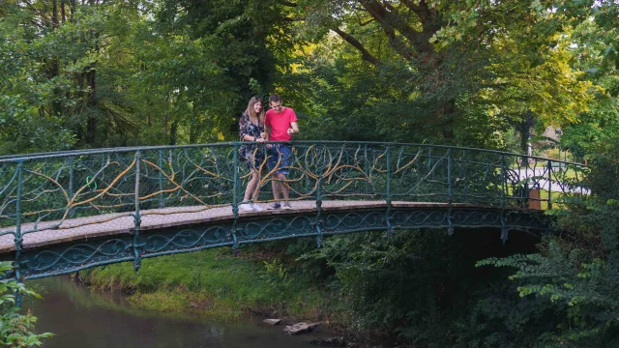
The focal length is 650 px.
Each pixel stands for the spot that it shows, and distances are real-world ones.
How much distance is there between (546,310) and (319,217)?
17.4ft

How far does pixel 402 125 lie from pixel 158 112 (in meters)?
11.6

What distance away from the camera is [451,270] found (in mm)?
14180

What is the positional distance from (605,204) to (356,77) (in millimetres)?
8769

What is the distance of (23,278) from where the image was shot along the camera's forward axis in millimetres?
7094

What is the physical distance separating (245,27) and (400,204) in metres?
10.0

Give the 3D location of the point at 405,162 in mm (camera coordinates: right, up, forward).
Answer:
(2177, 252, 14758)

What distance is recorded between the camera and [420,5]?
16906 mm

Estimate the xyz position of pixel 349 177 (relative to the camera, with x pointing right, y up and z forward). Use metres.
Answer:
(0.68, -0.06, 11.10)

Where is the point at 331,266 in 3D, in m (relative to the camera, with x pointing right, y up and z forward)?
(0.60, -2.54, 17.95)

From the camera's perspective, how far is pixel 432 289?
14297mm

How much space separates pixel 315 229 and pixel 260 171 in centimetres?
131

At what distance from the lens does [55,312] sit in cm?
1870

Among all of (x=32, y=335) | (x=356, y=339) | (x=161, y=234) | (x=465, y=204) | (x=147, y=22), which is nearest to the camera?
(x=32, y=335)

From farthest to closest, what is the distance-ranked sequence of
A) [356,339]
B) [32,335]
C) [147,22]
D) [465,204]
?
[147,22] > [356,339] > [465,204] > [32,335]

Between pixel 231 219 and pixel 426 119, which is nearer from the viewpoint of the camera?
pixel 231 219

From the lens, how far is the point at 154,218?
873 cm

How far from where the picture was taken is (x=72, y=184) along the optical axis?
7707 millimetres

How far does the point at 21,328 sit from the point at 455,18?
26.3ft

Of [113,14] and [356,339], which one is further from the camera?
[113,14]

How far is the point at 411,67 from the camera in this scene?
15750 millimetres

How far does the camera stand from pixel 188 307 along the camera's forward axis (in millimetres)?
18891

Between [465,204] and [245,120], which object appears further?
[465,204]
